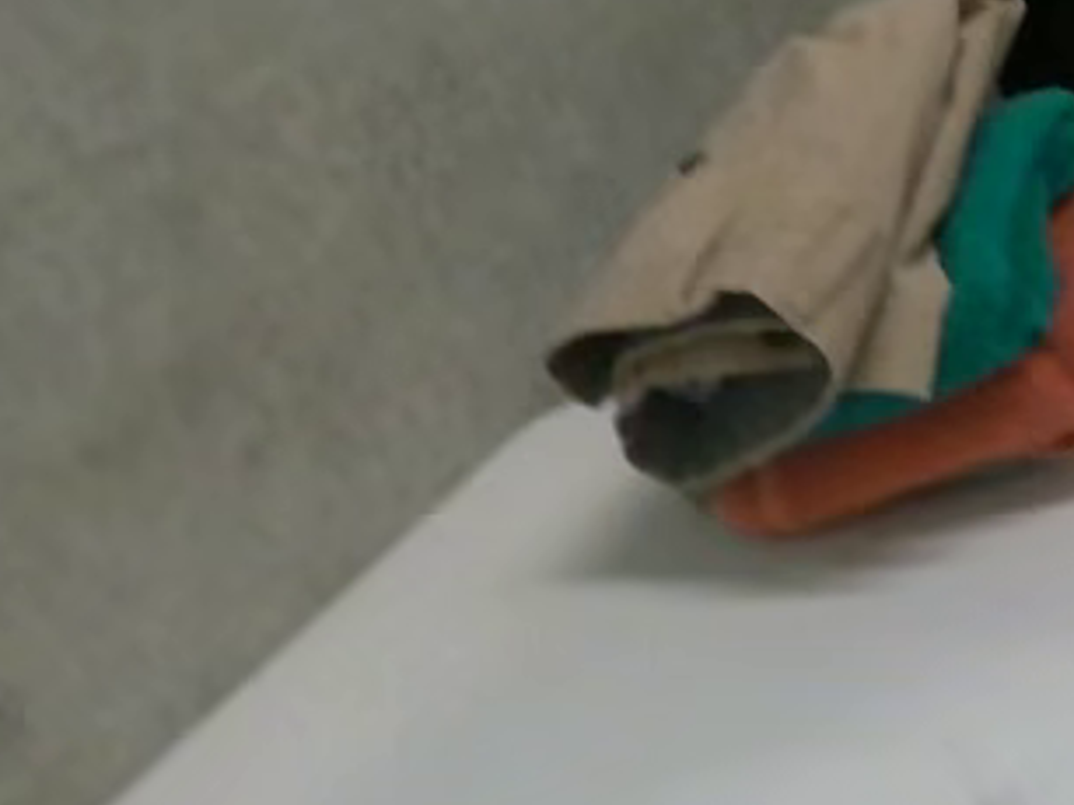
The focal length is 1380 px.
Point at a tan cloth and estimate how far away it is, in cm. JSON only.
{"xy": [778, 285], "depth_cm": 52.6}
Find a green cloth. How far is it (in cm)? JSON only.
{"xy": [1026, 162], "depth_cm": 58.6}
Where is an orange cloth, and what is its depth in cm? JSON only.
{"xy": [1058, 393], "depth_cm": 56.4}
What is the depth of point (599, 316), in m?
0.605
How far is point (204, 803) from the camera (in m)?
0.667
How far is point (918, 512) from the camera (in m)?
0.635
